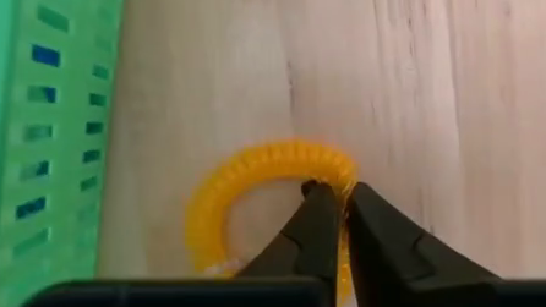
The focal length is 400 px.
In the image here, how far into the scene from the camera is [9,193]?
69 millimetres

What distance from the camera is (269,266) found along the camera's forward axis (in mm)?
65

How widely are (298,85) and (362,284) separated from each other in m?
0.05

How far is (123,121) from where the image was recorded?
0.369 ft

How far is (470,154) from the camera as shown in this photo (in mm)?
104

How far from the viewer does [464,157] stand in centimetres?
10.5

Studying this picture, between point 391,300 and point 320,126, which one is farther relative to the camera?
point 320,126

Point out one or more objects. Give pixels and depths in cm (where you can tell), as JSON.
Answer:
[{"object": "green tray", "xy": [34, 96], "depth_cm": 7.3}, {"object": "yellow coil band", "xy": [267, 206]}]

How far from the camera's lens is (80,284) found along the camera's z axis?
39 mm

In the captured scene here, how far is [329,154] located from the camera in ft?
0.35

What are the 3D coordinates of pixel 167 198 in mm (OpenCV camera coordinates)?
(-29, 12, 113)

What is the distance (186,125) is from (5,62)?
5.1 cm

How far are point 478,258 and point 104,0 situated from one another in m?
0.12

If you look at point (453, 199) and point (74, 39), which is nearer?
point (74, 39)

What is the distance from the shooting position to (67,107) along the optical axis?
0.284 feet

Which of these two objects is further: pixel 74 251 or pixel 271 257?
pixel 74 251

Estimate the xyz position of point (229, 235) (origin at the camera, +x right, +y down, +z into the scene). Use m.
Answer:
(-0.012, 0.023, 0.113)
